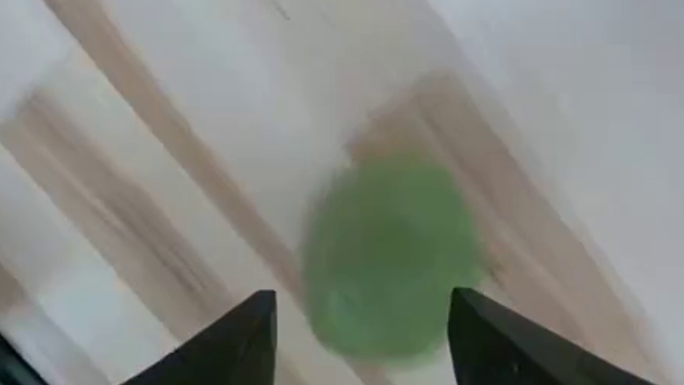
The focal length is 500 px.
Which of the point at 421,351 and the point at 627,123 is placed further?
the point at 421,351

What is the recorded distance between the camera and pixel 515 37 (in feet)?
0.480

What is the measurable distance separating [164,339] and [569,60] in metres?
0.161

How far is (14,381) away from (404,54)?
0.608 ft

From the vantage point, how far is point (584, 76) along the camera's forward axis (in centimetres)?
14.8

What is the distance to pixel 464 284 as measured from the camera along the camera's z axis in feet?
0.538

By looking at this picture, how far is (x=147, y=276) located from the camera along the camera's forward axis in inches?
6.70

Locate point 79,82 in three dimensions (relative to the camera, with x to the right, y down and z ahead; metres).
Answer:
(-0.083, -0.035, 0.156)

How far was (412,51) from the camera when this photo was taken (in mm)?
149

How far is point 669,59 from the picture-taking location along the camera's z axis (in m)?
0.146

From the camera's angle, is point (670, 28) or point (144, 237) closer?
point (670, 28)

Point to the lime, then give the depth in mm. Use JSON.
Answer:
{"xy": [390, 261], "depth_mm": 164}

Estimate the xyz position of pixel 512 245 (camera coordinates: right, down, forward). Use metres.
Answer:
(0.054, 0.017, 0.160)

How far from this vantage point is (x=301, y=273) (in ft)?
0.547

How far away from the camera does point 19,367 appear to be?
0.181 metres

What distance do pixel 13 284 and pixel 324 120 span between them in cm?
12.9

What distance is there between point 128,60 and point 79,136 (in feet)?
0.100
